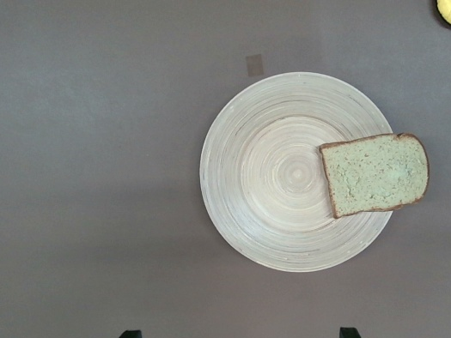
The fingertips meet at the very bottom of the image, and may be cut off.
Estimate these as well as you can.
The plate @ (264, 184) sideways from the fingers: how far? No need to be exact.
Right by 10 mm
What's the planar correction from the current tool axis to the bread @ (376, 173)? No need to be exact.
Right by 172 mm; up by 86 mm
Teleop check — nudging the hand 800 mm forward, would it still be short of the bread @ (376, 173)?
Nope
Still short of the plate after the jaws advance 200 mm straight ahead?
Yep
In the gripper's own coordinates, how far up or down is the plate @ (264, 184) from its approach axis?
Up by 69 mm
